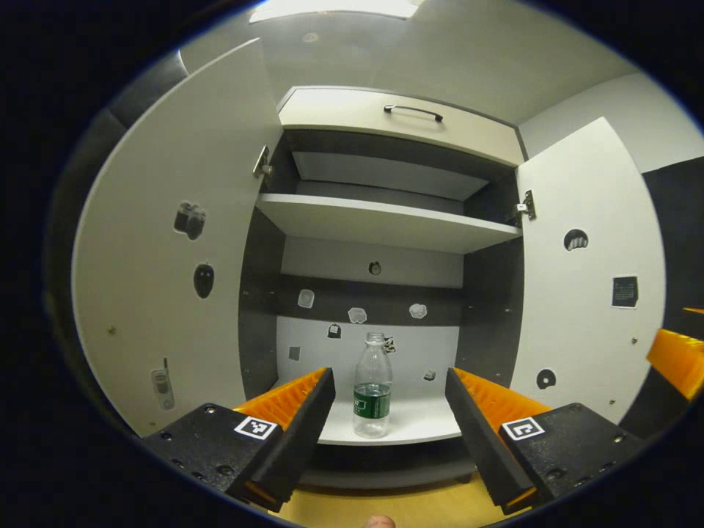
The surface at [402, 398] is at a depth of 46.8 centimeters.
From the viewpoint of this photo, the surface at [523, 302] is 32.1 centimeters away.
The distance of the surface at [501, 173] from the dark handle near [413, 111] is about 23.8 centimeters.
By my estimate, the dark handle near [413, 111] is 34.5 centimeters from the camera.
Along the camera's viewing axis, the surface at [501, 173] is 39.0 centimeters out.
In the comparison between the surface at [475, 427] and the surface at [534, 166], the closer to the camera is the surface at [475, 427].
Along the camera's viewing axis, the surface at [457, 125] is 34.5 centimeters out.
